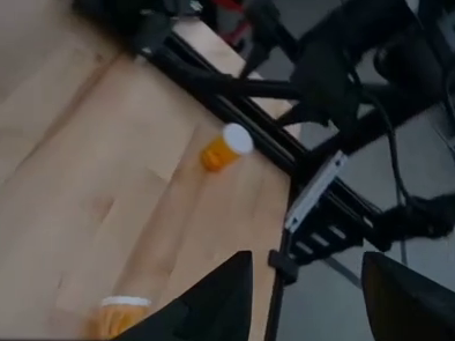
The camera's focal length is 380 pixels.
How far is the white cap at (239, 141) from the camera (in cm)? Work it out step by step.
Physical size ~ 5.0 cm
Edges: (224, 126), (251, 152)
Size in pixels = sqrt((251 - 224)**2 + (152 - 126)**2) = 37 px
Depth = focal length * physical size / size in pixels = 380 * 5.0 / 37 = 51.4 cm
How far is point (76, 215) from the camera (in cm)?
37.9
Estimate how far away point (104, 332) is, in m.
0.33
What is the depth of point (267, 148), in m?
0.65
